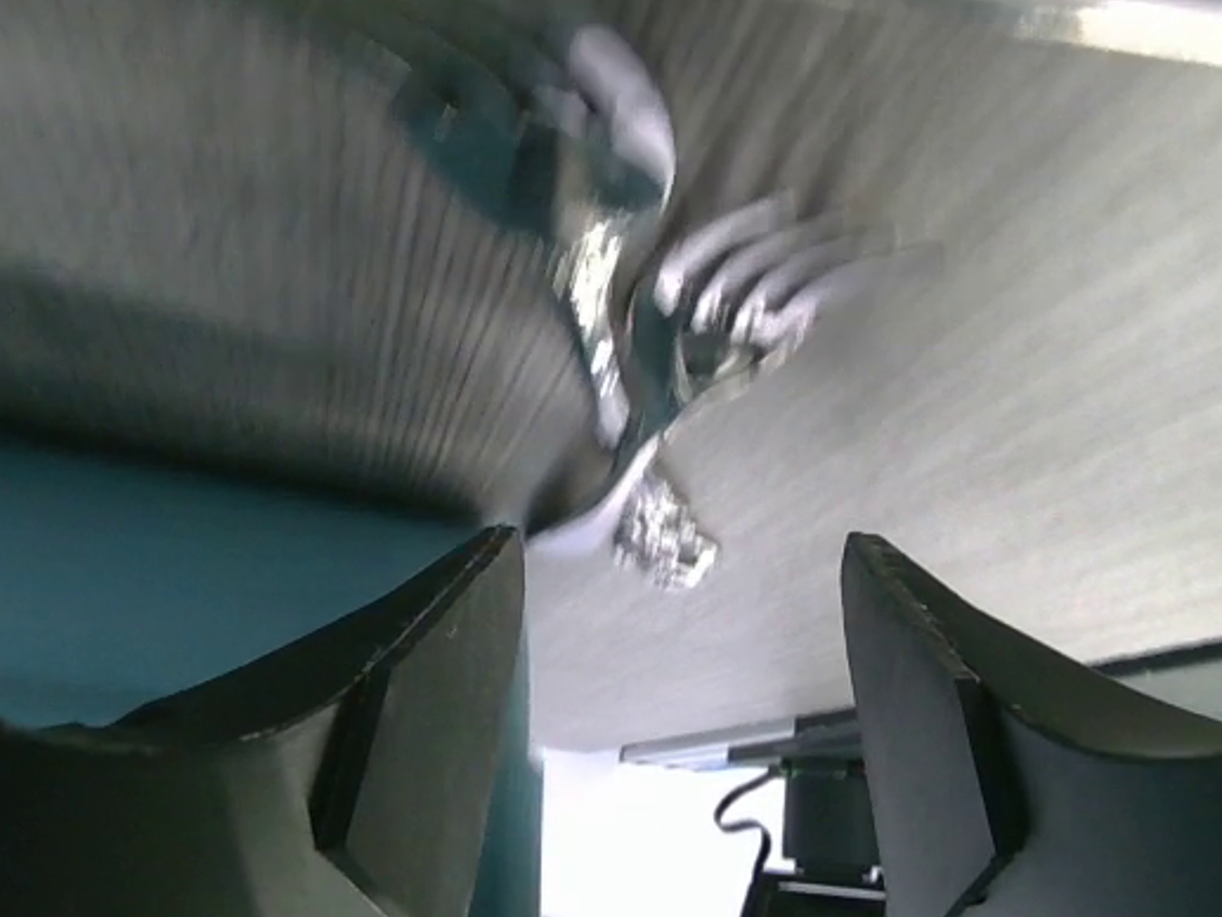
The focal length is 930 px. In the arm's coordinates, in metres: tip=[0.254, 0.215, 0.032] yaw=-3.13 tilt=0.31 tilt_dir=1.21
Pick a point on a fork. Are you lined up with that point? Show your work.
Fork: at (646, 322)
Spot straight below the gripper: (695, 428)
Gap right in the picture ~ -0.007 m
Gap up in the picture ~ 0.034 m
Picture right, in the arm's axes = (cos(yaw), sin(yaw)) = (cos(-3.13), sin(-3.13)) = (-1.000, -0.012)
Picture up, in the arm's axes = (-sin(yaw), cos(yaw)) = (0.012, -1.000)
Move = gap right * picture right + gap up * picture up = -0.007 * (-1.000, -0.012) + 0.034 * (0.012, -1.000) = (0.007, -0.034) m
New position = tip + move = (0.254, 0.215) + (0.007, -0.034) = (0.261, 0.181) m
Length of the move = sqrt(0.007**2 + (-0.034)**2) = 0.035 m
Lined up (within 0.02 m)? 0.035 >= 0.02, so no
